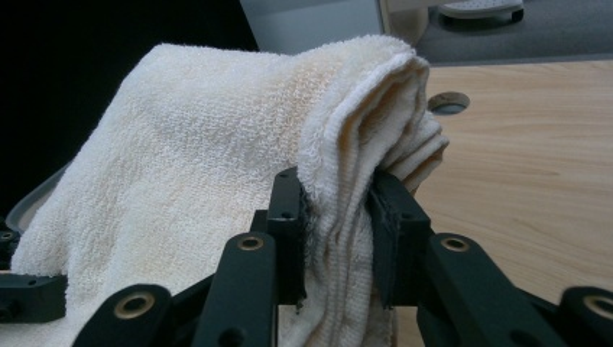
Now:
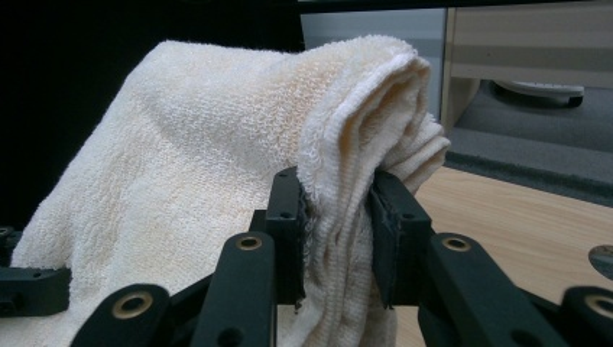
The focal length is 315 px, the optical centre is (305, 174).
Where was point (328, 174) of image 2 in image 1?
moved
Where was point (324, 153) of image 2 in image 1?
moved
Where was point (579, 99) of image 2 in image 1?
[520, 12]
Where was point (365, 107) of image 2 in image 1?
moved
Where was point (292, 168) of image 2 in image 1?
moved
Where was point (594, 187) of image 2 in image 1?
hidden
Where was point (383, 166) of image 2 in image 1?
moved
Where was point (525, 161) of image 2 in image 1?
hidden
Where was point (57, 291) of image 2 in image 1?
moved
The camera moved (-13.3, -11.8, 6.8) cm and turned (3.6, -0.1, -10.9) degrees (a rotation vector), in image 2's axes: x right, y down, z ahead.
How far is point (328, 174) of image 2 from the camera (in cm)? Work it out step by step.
Match in image 1: it moved, so can't triangulate
Depth ~ 8.3 cm
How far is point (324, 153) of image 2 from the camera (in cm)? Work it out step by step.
Match in image 1: it moved, so can't triangulate
Depth ~ 8.3 cm
